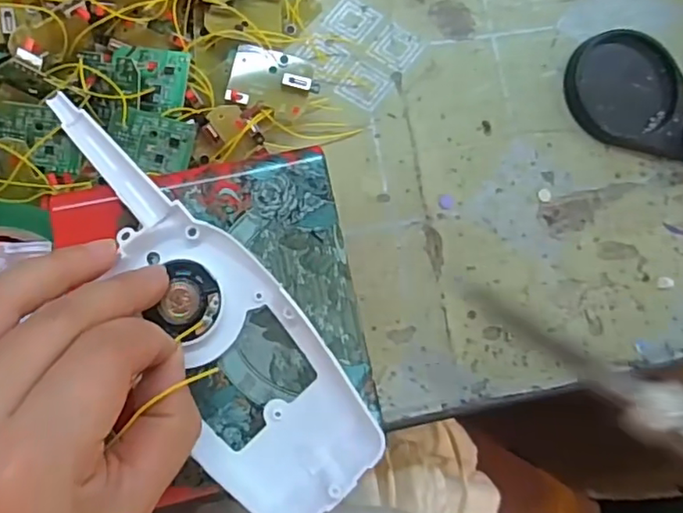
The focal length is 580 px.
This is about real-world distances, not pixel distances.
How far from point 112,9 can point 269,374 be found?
0.190 m

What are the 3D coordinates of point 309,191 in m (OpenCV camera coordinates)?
(-0.013, -0.026, 0.224)

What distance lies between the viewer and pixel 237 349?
0.218 metres

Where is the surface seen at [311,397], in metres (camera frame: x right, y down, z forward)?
(-0.012, 0.049, 0.218)

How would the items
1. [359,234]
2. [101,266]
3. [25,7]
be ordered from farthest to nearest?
1. [359,234]
2. [25,7]
3. [101,266]

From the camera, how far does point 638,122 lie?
36.3 centimetres

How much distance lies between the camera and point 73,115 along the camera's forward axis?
19.4 cm

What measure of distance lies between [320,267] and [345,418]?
2.12 inches

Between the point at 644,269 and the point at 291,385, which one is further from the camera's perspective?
the point at 644,269

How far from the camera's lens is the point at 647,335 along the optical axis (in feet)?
1.206

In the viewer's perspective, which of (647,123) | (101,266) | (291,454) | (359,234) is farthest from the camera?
(647,123)

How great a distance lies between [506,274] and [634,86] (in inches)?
5.44

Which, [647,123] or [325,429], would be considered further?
[647,123]

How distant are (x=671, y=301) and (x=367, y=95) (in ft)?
0.692

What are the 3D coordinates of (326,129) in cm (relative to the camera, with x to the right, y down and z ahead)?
(-1.0, -7.2, 31.9)

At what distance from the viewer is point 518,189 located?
349mm

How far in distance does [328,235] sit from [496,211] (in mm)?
152

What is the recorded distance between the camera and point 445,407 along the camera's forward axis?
1.101ft

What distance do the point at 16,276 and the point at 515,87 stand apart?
29.3 cm

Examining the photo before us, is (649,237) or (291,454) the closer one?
(291,454)

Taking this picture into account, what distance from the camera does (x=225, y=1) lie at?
27.6 cm

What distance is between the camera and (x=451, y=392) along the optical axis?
337mm

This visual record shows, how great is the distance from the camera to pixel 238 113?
0.287m
